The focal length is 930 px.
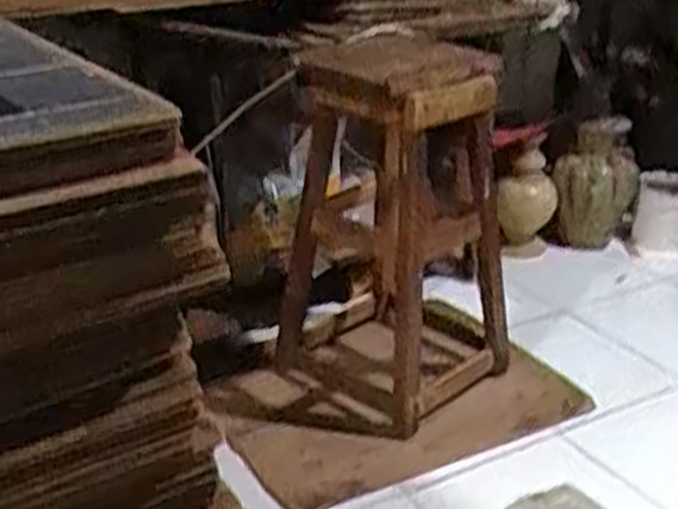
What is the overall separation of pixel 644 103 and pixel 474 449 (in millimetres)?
1249

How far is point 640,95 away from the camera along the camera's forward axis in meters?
2.59

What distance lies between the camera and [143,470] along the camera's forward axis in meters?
0.66

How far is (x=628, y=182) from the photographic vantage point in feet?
8.62

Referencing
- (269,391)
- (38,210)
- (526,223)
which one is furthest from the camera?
(526,223)

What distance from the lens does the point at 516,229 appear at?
2468 millimetres

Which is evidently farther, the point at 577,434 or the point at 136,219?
the point at 577,434

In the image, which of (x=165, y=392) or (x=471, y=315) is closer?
(x=165, y=392)

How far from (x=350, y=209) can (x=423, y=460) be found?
1.888 ft

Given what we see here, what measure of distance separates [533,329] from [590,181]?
0.57 metres

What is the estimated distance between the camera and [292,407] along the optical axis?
2.01m

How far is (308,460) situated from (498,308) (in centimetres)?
54.3

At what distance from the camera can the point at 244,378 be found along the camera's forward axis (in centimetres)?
204.5

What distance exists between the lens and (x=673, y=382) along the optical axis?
78.74 inches

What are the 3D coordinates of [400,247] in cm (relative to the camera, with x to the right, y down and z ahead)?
(12.4, -1.4, 186.3)

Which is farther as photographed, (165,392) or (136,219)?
(165,392)

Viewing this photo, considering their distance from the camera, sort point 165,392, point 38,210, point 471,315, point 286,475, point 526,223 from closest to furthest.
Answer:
point 38,210
point 165,392
point 286,475
point 471,315
point 526,223

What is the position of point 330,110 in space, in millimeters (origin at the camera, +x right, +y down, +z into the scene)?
(-16, -280, 1795)

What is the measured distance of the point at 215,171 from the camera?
6.692 ft

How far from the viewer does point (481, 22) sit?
2027 millimetres

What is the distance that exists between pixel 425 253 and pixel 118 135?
4.255ft

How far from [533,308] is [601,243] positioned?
0.49 metres

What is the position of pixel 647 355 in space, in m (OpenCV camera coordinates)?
(0.693, 0.227, 2.093)
